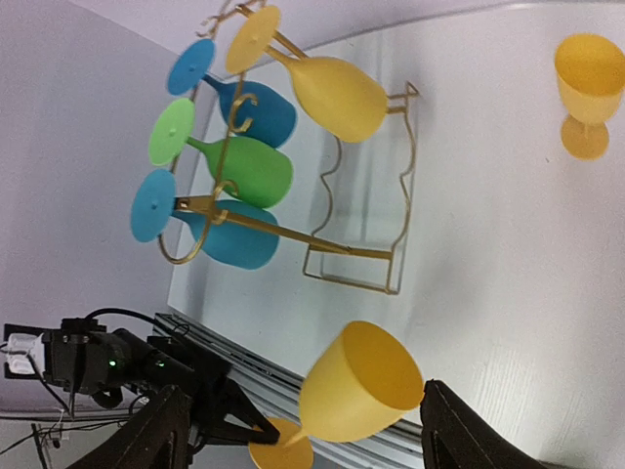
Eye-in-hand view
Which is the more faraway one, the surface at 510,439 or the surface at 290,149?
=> surface at 290,149
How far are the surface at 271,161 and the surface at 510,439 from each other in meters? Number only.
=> 0.483
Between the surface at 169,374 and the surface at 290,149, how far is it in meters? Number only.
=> 0.524
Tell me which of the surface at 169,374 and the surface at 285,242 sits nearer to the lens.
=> surface at 169,374
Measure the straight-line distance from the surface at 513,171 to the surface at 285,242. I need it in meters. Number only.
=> 0.425
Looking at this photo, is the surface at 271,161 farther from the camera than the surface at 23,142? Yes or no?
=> no
